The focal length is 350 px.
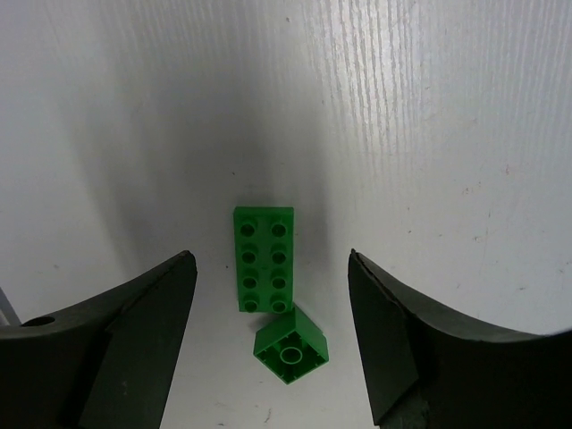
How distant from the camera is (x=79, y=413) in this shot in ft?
0.230

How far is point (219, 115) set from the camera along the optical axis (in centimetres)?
17.0

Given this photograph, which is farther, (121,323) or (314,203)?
(314,203)

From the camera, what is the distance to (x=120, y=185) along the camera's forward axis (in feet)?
0.606

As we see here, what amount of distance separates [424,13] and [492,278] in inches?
5.87

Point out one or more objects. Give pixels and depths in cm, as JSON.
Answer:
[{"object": "small overturned green brick", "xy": [290, 348], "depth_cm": 20.0}, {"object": "flat green plate", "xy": [264, 258], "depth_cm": 19.0}]

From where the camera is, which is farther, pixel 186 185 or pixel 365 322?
pixel 186 185

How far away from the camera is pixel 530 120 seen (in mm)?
168

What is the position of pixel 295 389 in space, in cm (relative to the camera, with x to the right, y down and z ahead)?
(0.6, 11.9, 24.4)

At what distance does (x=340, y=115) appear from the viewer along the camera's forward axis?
0.169 metres

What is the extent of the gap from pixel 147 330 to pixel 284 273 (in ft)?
0.336

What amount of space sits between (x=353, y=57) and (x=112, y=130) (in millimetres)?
122

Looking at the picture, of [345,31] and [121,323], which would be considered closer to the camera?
[121,323]

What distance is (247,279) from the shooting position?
195 millimetres

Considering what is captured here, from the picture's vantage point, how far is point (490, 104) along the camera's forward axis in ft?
0.543

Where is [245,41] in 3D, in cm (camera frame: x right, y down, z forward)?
(-1.8, -8.0, 15.6)

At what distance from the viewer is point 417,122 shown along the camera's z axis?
6.68 inches
